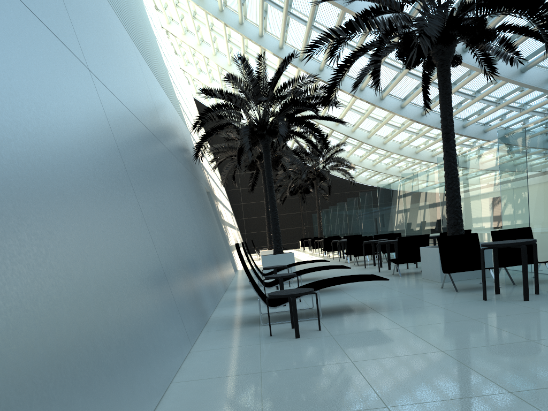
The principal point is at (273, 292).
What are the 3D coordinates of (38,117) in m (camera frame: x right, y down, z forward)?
(-1.60, -1.18, 3.16)

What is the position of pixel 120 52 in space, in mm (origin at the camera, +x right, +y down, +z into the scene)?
(-2543, -3970, 7712)

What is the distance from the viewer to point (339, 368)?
4.01 m

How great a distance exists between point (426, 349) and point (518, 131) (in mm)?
6149

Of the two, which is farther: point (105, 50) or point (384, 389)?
point (105, 50)

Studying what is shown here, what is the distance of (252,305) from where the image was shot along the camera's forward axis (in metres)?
8.41

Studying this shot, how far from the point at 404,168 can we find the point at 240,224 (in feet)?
46.4

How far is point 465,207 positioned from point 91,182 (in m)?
9.57

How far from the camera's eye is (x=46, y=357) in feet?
7.29

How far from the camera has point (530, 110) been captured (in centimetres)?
1695

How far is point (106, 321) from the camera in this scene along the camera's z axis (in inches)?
123

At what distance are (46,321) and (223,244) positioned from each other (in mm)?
13615

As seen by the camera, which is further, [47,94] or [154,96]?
[154,96]

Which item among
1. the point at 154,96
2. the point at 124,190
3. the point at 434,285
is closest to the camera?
the point at 124,190

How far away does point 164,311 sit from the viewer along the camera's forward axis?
4753 millimetres

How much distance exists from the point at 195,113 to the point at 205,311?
86.4ft

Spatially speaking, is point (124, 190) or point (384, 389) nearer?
point (384, 389)

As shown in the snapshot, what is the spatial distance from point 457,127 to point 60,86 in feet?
65.2

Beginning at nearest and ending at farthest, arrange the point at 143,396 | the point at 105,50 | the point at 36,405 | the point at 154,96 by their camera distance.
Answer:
the point at 36,405 → the point at 143,396 → the point at 105,50 → the point at 154,96

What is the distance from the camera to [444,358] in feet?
13.0

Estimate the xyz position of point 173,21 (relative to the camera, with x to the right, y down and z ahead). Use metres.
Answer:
(-5.42, -14.64, 25.18)

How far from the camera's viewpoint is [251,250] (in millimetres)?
39267

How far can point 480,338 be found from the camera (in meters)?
4.49
